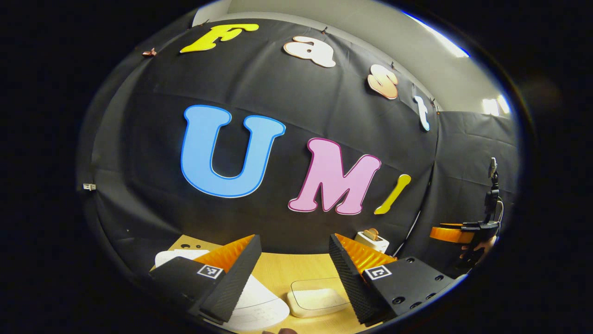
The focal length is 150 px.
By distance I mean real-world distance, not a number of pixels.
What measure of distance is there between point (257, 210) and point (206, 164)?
0.818 ft

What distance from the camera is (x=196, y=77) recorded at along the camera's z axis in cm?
33.6

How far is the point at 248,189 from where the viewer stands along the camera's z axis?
0.466 m

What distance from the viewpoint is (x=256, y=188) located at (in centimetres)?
47.4

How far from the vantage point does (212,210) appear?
457mm

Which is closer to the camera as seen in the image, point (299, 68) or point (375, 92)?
point (299, 68)

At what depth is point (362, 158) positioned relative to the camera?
557 millimetres

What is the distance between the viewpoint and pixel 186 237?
46.5 cm

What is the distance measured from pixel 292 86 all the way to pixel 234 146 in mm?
303

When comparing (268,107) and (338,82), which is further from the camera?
(338,82)

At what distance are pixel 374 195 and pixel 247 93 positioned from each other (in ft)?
2.303

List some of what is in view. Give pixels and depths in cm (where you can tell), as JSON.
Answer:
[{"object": "tabletop", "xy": [301, 269], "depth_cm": 53.0}, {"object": "white rice cooker", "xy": [259, 301]}]

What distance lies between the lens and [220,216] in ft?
1.539

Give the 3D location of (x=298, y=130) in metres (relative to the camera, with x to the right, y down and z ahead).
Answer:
(0.007, -0.146, 0.475)

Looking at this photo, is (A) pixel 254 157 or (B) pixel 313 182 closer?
(A) pixel 254 157

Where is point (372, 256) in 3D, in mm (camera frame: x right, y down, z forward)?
(52, 67, 74)

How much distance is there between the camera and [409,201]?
62.1cm

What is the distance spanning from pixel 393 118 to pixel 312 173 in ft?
1.590
